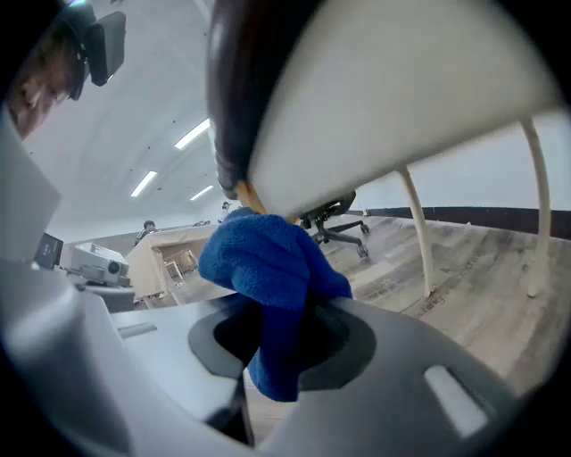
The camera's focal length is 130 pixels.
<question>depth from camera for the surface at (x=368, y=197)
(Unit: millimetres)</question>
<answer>Its depth is about 1209mm.</answer>
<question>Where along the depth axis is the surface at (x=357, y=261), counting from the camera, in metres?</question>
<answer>Roughly 0.650m from the viewpoint.</answer>
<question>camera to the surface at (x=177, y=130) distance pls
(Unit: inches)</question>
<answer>About 95.8in.</answer>
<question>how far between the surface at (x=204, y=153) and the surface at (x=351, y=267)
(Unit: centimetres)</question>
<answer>485.1cm or so.</answer>
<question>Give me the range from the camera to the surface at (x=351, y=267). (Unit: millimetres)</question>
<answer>Its depth is about 634mm.</answer>
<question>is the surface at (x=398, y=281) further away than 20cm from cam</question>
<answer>yes</answer>
